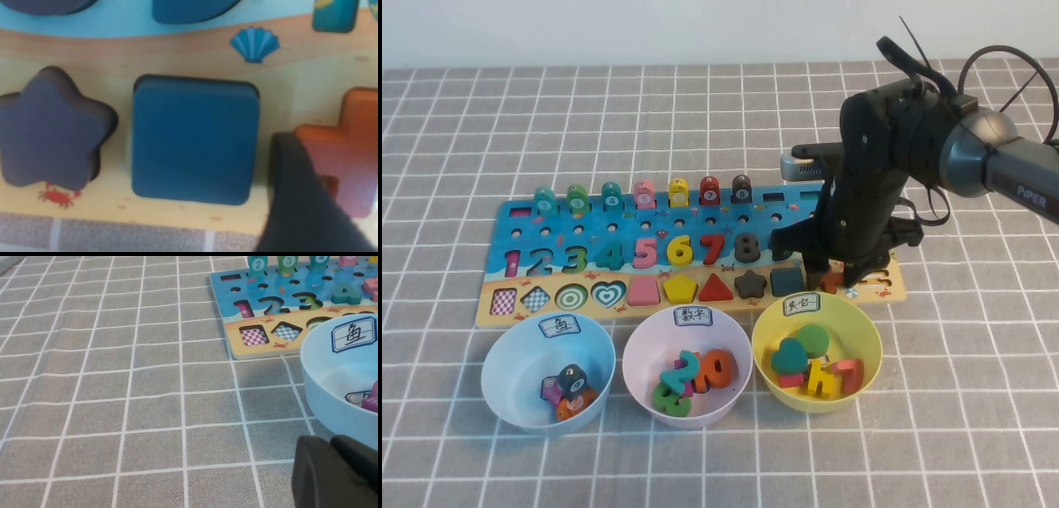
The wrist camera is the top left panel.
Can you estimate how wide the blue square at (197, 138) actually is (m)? 0.033
